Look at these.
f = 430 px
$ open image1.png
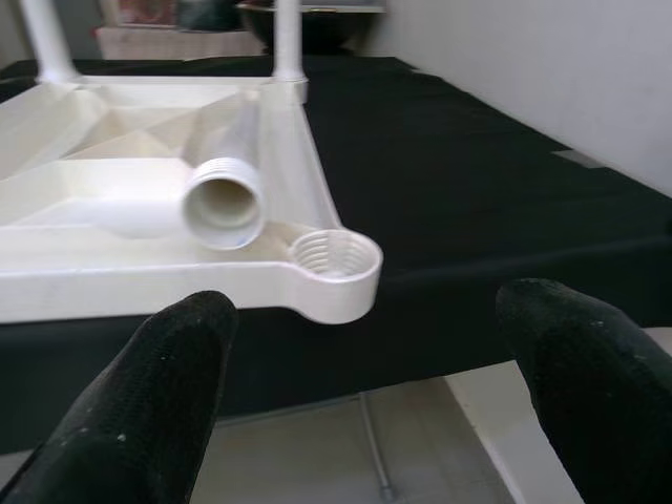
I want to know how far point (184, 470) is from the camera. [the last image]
6.7 centimeters
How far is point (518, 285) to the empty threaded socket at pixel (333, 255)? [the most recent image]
17.8 centimeters
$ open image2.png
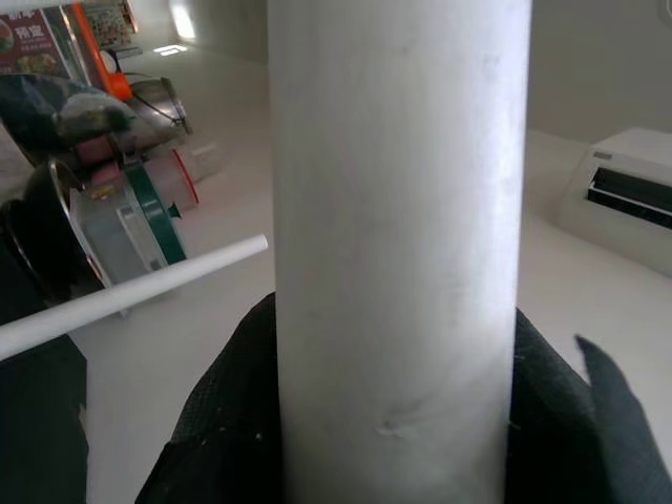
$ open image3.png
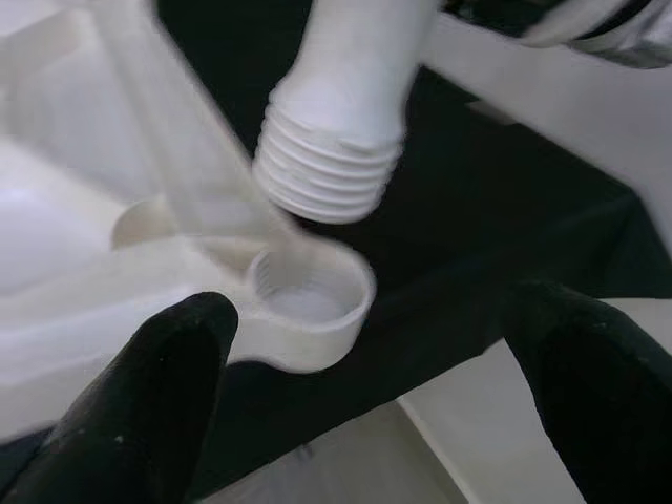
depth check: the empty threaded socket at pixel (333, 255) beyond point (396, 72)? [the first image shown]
No
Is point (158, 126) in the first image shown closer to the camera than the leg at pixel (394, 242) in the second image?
No
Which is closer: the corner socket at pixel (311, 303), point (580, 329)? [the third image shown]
Point (580, 329)
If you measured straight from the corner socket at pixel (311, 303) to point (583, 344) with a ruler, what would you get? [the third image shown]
12.9 centimeters
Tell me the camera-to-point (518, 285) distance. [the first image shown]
9.5 centimeters
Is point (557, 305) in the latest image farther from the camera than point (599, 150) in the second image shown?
No
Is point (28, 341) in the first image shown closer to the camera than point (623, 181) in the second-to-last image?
Yes
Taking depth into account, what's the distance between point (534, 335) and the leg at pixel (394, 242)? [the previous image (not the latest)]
3.2 centimeters
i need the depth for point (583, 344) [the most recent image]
7.4 centimeters
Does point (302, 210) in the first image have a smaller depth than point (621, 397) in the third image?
No
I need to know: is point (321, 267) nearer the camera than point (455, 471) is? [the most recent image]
Yes
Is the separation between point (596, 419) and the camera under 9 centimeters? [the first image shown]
Yes
